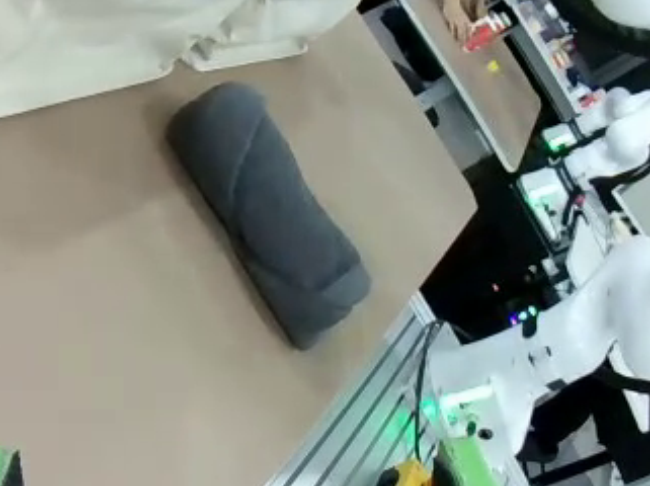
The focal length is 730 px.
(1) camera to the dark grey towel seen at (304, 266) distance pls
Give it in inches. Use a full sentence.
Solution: The dark grey towel seen at (304, 266) sits 22.2 inches from the camera.
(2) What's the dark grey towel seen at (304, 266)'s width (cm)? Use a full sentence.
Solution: A grasp on the dark grey towel seen at (304, 266) requires a jaw opening of about 7.2 centimeters.
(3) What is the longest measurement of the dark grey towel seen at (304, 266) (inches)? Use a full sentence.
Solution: Taking its longest dimension, the dark grey towel seen at (304, 266) measures about 8.1 inches.
